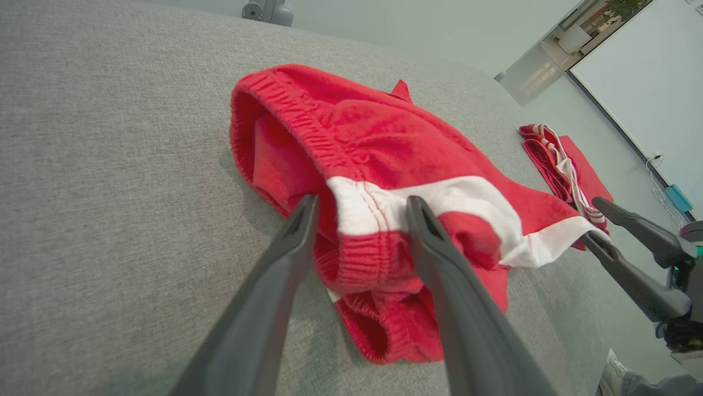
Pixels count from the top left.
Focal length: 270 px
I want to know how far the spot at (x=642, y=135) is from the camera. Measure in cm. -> 247.6 centimetres
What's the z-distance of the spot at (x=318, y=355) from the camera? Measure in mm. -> 130 millimetres
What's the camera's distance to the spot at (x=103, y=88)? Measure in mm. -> 147 millimetres
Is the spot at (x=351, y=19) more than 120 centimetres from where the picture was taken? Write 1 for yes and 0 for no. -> 0
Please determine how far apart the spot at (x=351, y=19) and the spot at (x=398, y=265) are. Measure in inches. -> 27.2 inches
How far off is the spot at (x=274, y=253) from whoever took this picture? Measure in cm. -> 7.7 centimetres
